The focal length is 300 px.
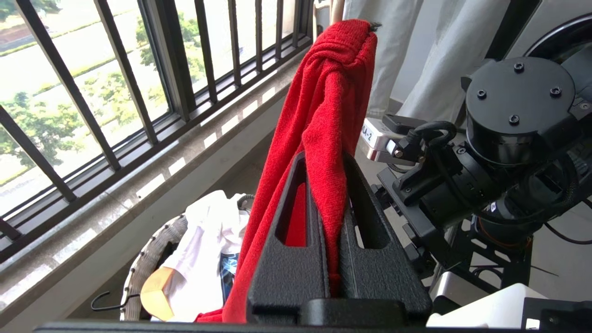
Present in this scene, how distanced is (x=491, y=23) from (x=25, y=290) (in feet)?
3.95

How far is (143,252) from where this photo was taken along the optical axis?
0.68 metres

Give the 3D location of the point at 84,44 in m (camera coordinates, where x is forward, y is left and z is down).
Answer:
(0.640, 0.453, -0.271)

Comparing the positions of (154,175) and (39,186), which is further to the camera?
(154,175)

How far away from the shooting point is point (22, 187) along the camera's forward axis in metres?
0.69

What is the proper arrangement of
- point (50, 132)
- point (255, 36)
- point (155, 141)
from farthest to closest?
1. point (255, 36)
2. point (155, 141)
3. point (50, 132)

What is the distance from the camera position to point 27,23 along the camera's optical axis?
1.734ft

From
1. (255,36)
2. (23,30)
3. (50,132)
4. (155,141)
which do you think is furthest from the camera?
(255,36)

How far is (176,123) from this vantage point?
0.96 meters

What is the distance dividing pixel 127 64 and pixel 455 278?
83.9 cm

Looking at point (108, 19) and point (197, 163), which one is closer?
point (108, 19)

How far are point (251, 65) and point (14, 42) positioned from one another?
2.503 feet

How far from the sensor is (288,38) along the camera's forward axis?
1.35 metres

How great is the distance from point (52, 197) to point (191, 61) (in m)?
0.53

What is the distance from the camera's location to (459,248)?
1.916ft

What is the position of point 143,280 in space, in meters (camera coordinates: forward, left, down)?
(0.657, 0.336, 0.241)

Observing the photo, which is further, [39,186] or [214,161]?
[214,161]

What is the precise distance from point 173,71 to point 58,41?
0.28m

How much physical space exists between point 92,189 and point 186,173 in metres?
0.26

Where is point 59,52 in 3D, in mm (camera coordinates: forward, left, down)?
(606, 479, -241)

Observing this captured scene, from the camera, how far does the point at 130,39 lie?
75.3 centimetres

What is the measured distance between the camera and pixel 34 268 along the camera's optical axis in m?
0.69

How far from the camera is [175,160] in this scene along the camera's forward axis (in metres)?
0.94
